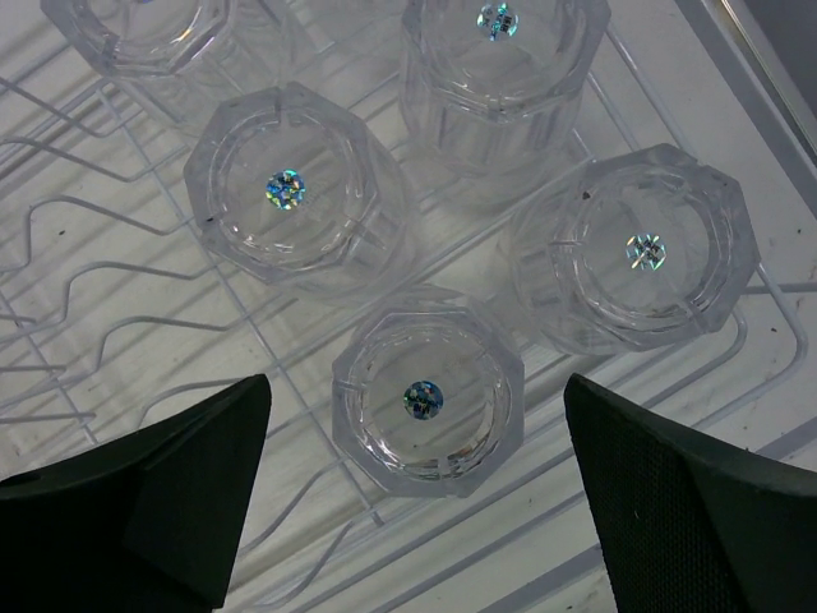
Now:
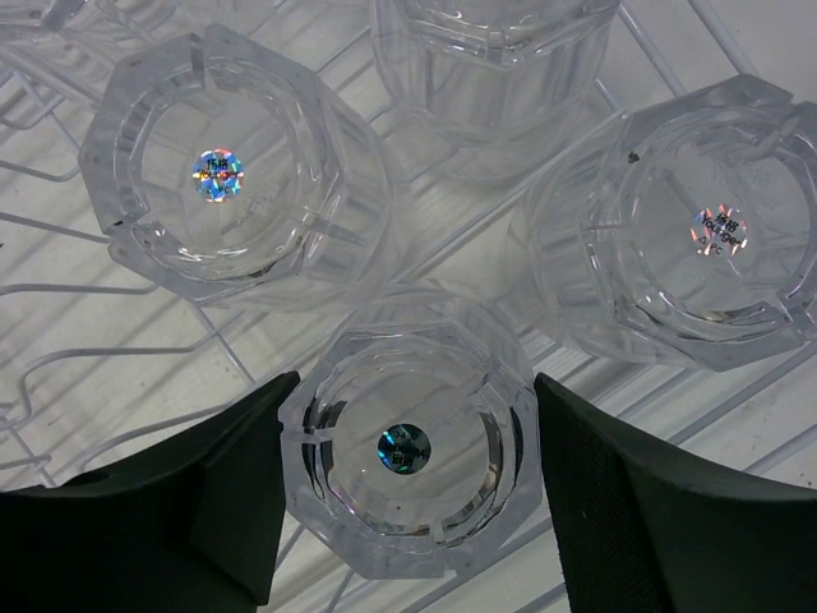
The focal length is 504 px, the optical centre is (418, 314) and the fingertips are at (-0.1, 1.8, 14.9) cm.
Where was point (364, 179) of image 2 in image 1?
[390, 198]
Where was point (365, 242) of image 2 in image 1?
[386, 247]
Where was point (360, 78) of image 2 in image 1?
[383, 114]
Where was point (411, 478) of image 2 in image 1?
[426, 423]
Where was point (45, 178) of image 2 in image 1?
[113, 177]
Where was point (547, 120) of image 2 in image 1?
[531, 161]
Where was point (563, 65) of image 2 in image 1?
[543, 124]
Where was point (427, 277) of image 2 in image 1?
[428, 281]
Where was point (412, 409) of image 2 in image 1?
[431, 371]
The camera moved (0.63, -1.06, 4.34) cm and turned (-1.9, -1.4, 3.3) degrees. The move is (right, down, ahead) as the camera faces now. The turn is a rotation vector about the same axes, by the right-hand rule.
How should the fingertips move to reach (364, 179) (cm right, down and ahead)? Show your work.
Same point in image 1: (390, 198)
Lens distortion: small
Without the rotation = (390, 198) rotated by (1.9, 1.4, -3.3) degrees = (395, 182)
Disparity in x = 395 - 364 = 31 px
Pixels from centre = 395 - 418 = -23 px
Depth = (focal length * move right - pixels from centre * move ahead) / disparity = (504 * 0.63 - (-23) * 4.34) / 31 = (317.52 - (-99.82)) / 31 = 417.34 / 31 = 13.5 cm
Right of the camera = (x - centre x) * depth / focal length = (364 - 418) * 13.5 / 504 = -1.4 cm
Down from the camera = (y - centre y) * depth / focal length = (179 - 314) * 13.5 / 504 = -3.6 cm
Offset = (right, down, depth) - fingertips = (-1.4, -3.6, 13.5) - (-0.1, 1.8, 14.9) = (-1.3, -5.4, -1.4) cm
Would the fingertips close on that exact spot? no
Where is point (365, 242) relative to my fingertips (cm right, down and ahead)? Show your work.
Same point in image 1: (386, 247)
Lens distortion: small
Without the rotation = (386, 247) rotated by (1.9, 1.4, -3.3) degrees = (394, 232)
Disparity in x = 394 - 365 = 29 px
Pixels from centre = 394 - 418 = -24 px
Depth = (focal length * move right - pixels from centre * move ahead) / disparity = (504 * 0.63 - (-24) * 4.34) / 29 = (317.52 - (-104.16)) / 29 = 421.68 / 29 = 14.5 cm
Right of the camera = (x - centre x) * depth / focal length = (365 - 418) * 14.5 / 504 = -1.5 cm
Down from the camera = (y - centre y) * depth / focal length = (242 - 314) * 14.5 / 504 = -2.1 cm
Offset = (right, down, depth) - fingertips = (-1.5, -2.1, 14.5) - (-0.1, 1.8, 14.9) = (-1.4, -3.9, -0.4) cm
Would the fingertips close on that exact spot? no
